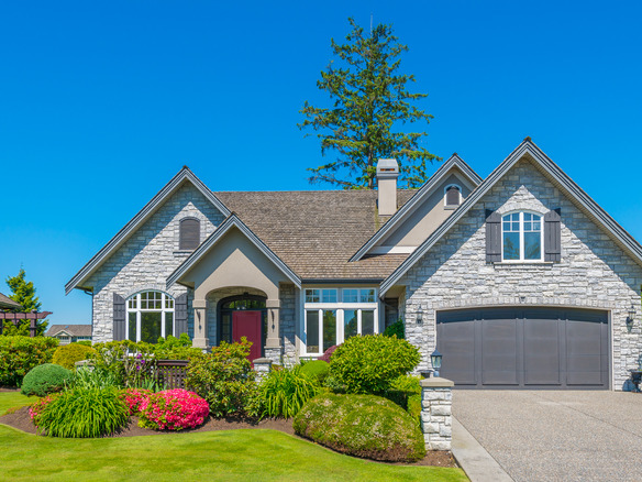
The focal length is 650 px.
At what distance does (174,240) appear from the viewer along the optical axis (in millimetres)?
22401

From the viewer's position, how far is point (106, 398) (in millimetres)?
11324

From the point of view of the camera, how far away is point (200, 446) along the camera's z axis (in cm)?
1013

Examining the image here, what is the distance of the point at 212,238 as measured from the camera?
19096mm

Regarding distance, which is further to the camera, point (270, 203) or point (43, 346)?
point (270, 203)

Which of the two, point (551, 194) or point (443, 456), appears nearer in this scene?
point (443, 456)

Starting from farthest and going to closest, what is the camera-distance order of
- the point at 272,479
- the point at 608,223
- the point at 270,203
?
the point at 270,203, the point at 608,223, the point at 272,479

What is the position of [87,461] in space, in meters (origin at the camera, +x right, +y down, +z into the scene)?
(-3.25, 3.07, 9.18)

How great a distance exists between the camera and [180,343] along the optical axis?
1953cm

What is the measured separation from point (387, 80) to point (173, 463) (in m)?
32.9

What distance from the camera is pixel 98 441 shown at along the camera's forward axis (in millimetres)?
10432

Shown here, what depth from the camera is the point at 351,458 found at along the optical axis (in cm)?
958

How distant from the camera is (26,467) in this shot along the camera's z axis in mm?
8887

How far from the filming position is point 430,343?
1762 centimetres

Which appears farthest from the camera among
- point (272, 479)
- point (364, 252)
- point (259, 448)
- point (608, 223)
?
point (364, 252)

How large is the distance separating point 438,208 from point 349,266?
3659 mm

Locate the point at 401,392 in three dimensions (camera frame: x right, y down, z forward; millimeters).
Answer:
(1610, 3008, 12824)

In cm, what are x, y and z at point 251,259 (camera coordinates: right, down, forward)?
(-206, 54, 1931)

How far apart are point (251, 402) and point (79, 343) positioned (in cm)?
916

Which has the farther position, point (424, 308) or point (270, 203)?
point (270, 203)

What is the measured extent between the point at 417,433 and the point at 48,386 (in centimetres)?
943

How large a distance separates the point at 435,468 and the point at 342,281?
35.7 feet

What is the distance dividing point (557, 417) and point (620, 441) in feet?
7.47
